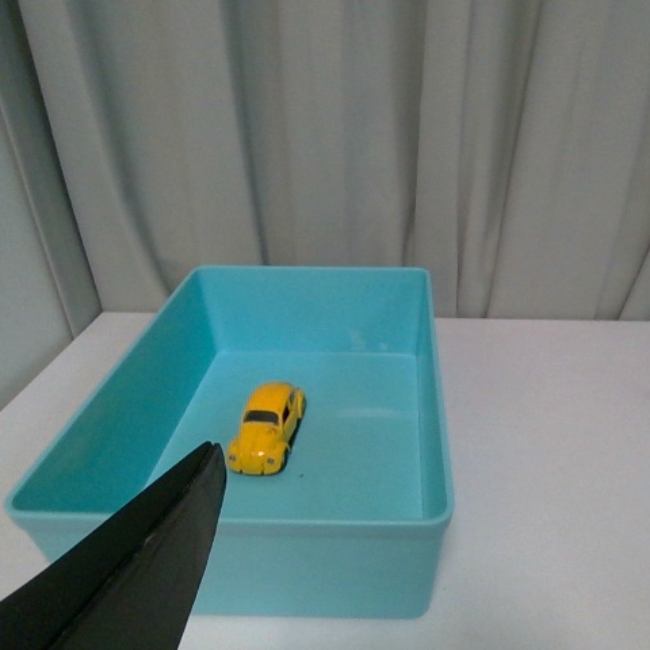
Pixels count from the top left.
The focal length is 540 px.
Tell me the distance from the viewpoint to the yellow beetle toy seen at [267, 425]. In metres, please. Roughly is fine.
0.42

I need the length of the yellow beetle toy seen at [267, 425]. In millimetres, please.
83

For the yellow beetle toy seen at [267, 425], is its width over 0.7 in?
yep

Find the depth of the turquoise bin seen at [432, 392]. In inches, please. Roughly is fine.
15

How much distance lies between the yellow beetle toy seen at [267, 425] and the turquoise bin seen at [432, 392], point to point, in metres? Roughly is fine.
0.14

